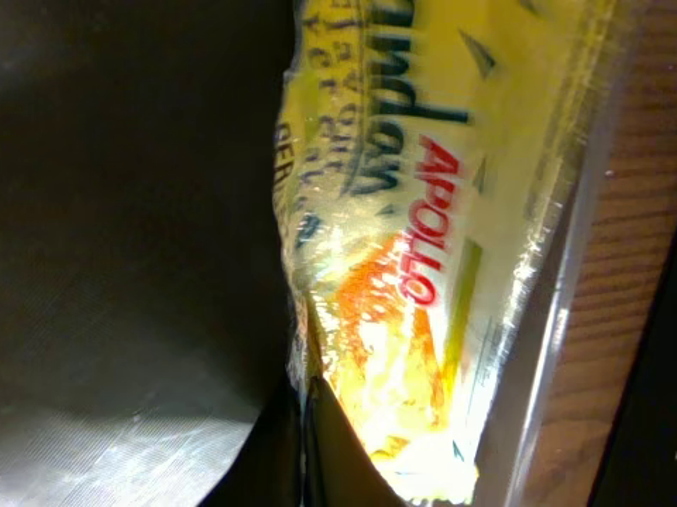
- pixel (198,295) depth (from camera) (cm): 8.1
- pixel (652,375) depth estimate (cm): 14.4
- pixel (464,286) camera distance (cm): 9.6
- pixel (464,286) → pixel (66,54) length (cm): 8.1
- estimated depth of pixel (51,154) (cm): 6.4
- distance from camera to pixel (250,217) (cm): 8.0
- pixel (66,54) depth from viewpoint (cm): 6.1
- camera-to-pixel (126,211) distance (cm): 7.2
